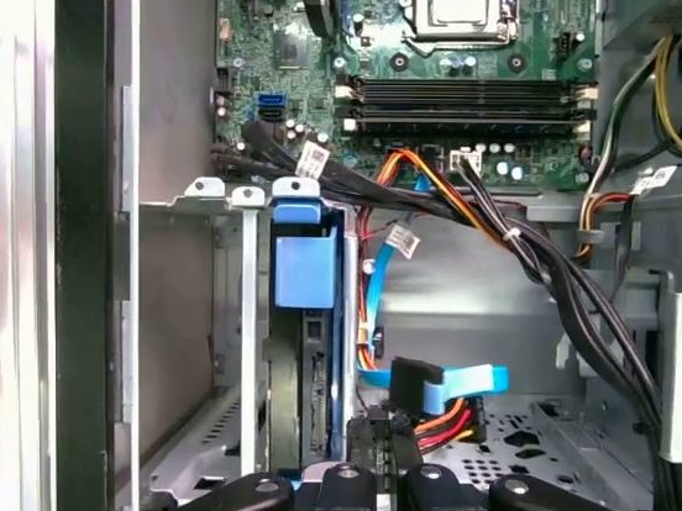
Figure out whether the spot at (366, 125) or the disk at pixel (303, 317) is nearer the camera.
The disk at pixel (303, 317).
What's the as-the-crow-flies distance from the spot at (283, 78) to the disk at pixel (303, 317)? Give it in cm.
Around 19.1 centimetres.
26 centimetres — is the spot at (99, 94) closer than that to the camera?
Yes.
Estimate the distance between the camera and the spot at (283, 78). Give it in cm.
Around 31.6 centimetres.
how much further back is the spot at (218, 251) compared to the spot at (61, 277)
Give it in cm.
Around 16.9 centimetres.
What's the range from the camera to the spot at (135, 258)? Give it in cm.
Around 17.5 centimetres.
What distance is there between the spot at (61, 277) and the spot at (135, 258)? Give it in cm.
Around 2.5 centimetres.
what depth is the spot at (132, 479) at
Give it in cm.
Around 18.0 centimetres.
